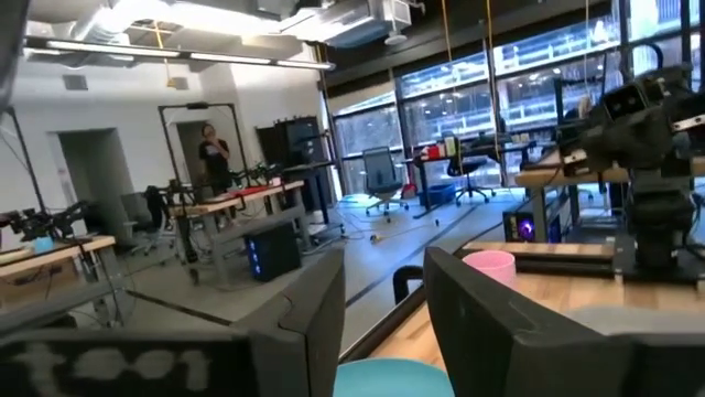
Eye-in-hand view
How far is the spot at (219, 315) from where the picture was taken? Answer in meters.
about 3.077 meters
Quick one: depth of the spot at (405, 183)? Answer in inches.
about 219.6 inches
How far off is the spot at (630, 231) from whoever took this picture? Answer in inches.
about 24.9 inches
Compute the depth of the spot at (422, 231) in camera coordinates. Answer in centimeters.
about 450.3 centimeters
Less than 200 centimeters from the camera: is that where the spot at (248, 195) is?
no
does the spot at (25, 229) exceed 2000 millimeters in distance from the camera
yes
